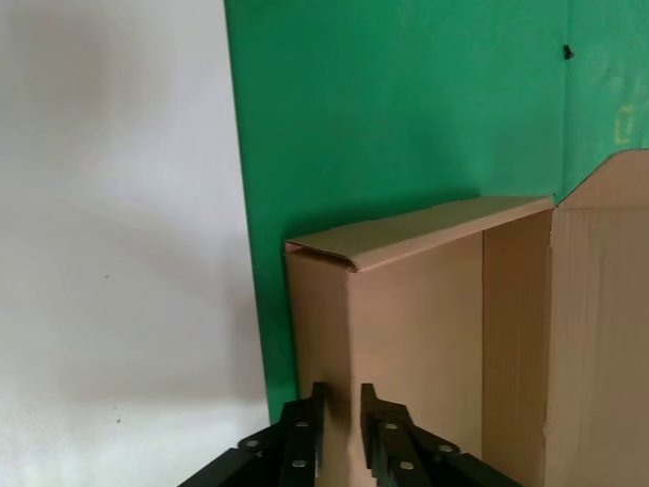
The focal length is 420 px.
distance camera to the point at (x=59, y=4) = 134 mm
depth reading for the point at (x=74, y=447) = 159 mm
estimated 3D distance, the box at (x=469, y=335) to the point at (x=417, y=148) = 149 mm
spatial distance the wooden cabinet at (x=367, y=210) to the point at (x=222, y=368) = can't see any wooden cabinet
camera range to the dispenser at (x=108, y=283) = not in frame
